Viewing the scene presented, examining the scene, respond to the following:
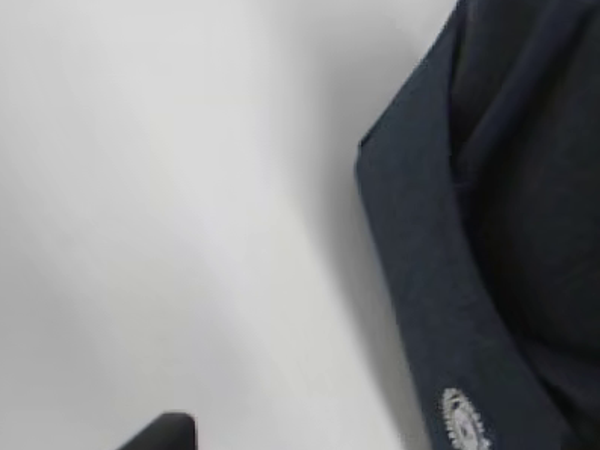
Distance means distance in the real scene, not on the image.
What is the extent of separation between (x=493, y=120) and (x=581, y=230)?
5.2 cm

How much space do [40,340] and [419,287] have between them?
0.173 m

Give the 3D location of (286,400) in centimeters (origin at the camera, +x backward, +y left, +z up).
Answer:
(-34.8, 0.6, -8.3)

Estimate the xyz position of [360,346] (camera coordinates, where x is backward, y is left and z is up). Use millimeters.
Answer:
(-361, -30, -60)

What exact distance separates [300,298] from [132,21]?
0.181 metres

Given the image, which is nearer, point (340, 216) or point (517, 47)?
point (517, 47)

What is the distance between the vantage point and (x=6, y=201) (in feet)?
1.221

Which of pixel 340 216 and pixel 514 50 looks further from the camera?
pixel 340 216

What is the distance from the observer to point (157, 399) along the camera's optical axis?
34.2cm

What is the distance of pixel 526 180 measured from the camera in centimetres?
24.0

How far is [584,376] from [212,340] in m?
0.187

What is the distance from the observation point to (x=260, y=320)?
362mm

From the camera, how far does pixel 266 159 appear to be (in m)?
0.397

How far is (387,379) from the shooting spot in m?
0.356

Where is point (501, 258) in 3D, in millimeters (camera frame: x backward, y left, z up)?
(-260, -72, -12)

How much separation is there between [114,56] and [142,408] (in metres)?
0.188

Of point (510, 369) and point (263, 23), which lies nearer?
point (510, 369)

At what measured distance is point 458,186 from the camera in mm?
270

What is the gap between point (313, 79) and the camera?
1.380ft

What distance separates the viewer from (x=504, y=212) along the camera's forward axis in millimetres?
255

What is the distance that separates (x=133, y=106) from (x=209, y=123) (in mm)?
39
